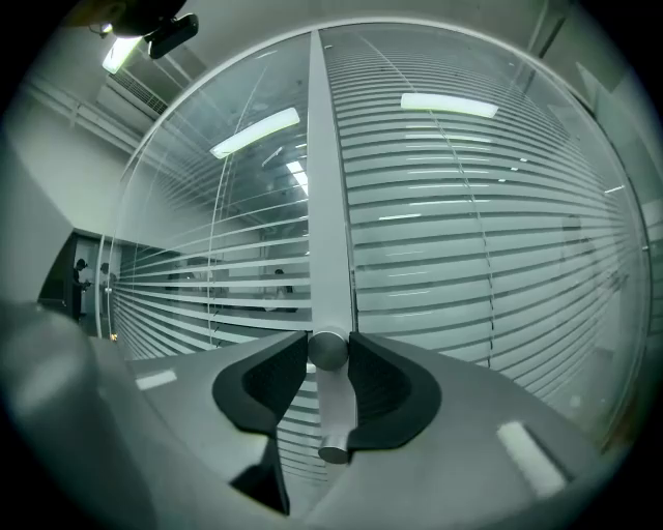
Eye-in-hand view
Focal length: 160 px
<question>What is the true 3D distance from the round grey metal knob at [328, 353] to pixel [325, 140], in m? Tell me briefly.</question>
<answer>~0.204 m</answer>
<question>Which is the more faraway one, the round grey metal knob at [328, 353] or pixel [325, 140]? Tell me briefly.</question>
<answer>Pixel [325, 140] is the farther one.</answer>
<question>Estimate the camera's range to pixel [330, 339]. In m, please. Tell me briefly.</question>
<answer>I'd estimate 0.116 m.</answer>
